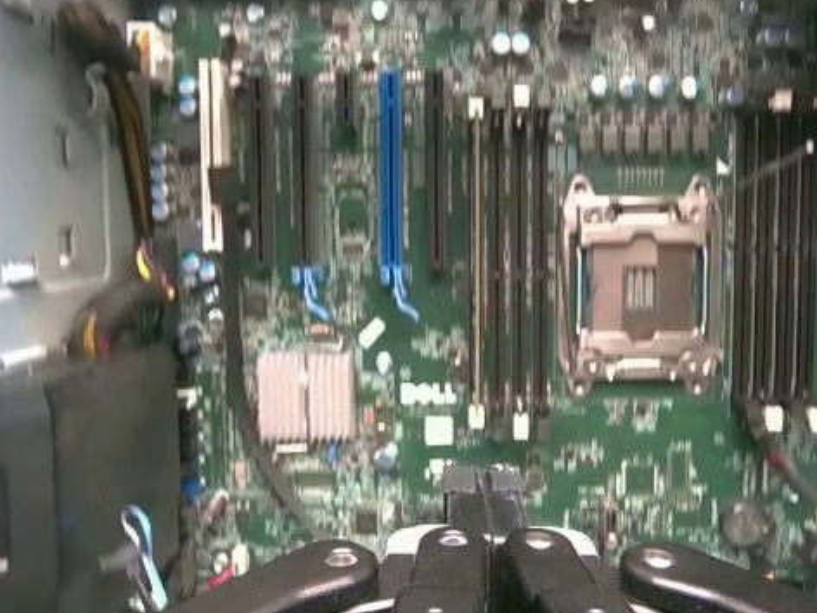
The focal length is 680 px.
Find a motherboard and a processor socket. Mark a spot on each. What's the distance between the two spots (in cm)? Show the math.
Motherboard: at (502, 217), depth ≈ 31.9 cm
Processor socket: at (641, 255), depth ≈ 31.8 cm
Offset across the image ≈ 6.7 cm
Depth offset = 31.9 - 31.8 = 0.1 cm
Distance = √(offset across the image² + depth offset²) = √(6.7² + 0.1²) = 6.7 cm
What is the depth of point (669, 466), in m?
0.33
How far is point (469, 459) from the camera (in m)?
0.33
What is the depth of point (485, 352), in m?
0.32
